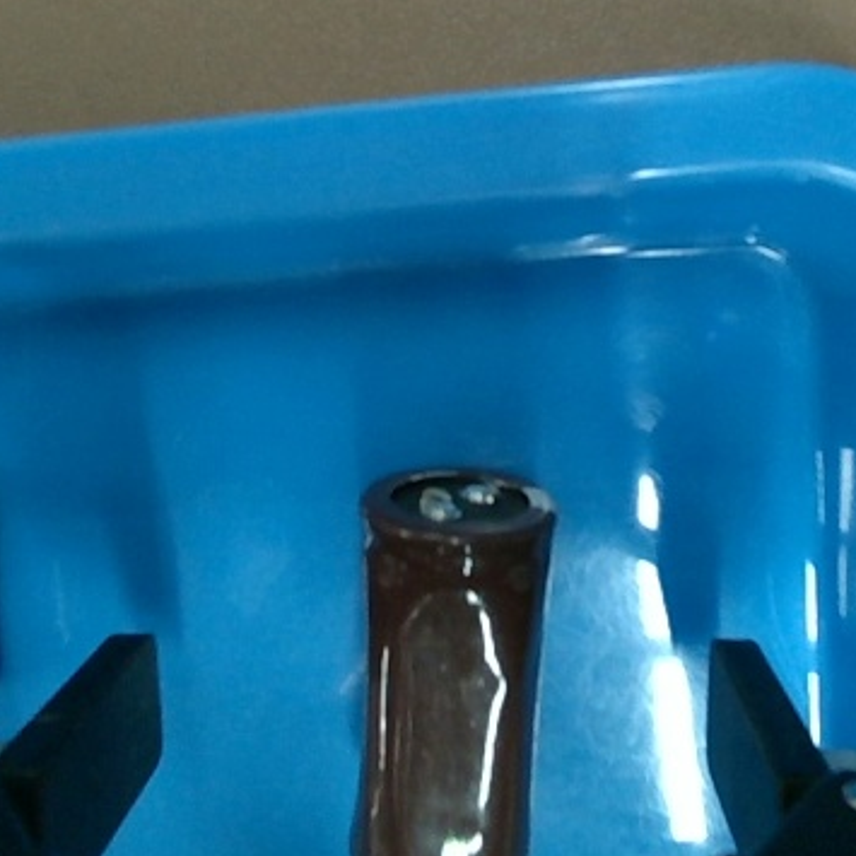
By how much, and which way, is the brown capacitor at (x=449, y=700) off to the side of the gripper (cm)? -> right by 0.4cm
